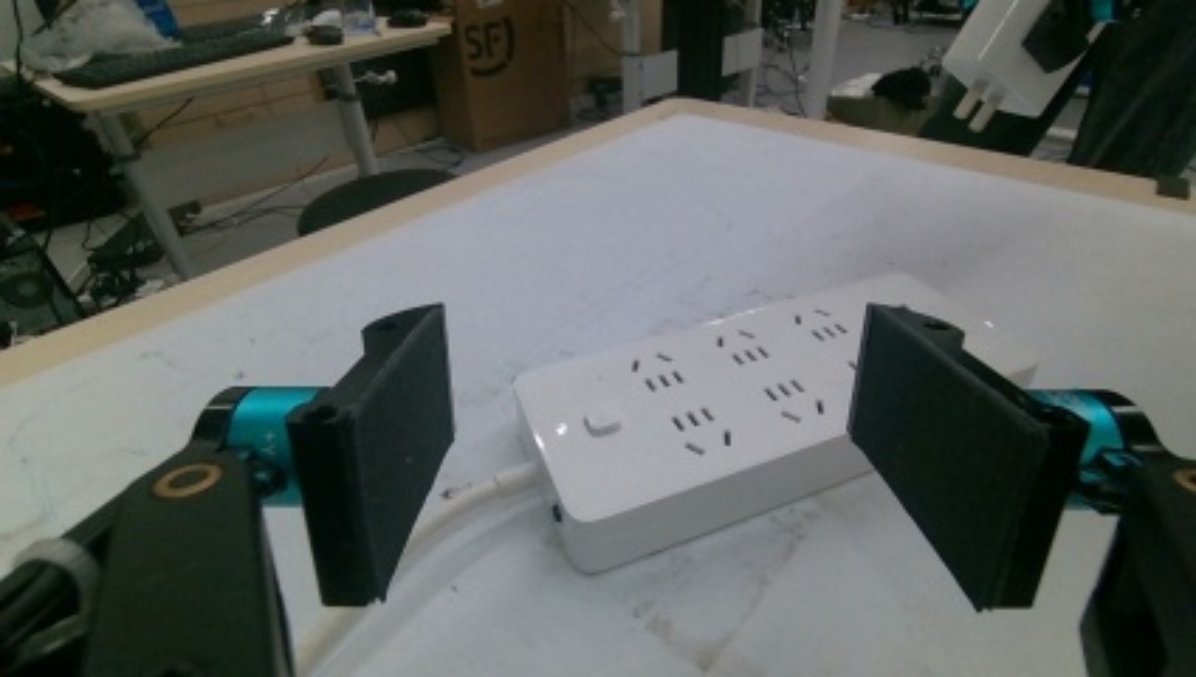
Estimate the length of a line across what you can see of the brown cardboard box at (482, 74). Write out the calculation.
True size ≈ 57.9 cm
Edge pixels: (435, 74), (565, 74)
Size in pixels = 565 − 435 = 130 px
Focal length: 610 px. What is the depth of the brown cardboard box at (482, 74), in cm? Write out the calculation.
Distance = focal length × true size / size in pixels = 610 × 57.9 / 130 = 271.7 cm
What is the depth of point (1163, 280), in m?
0.359
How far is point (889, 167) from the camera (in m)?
0.517
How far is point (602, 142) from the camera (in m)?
0.661
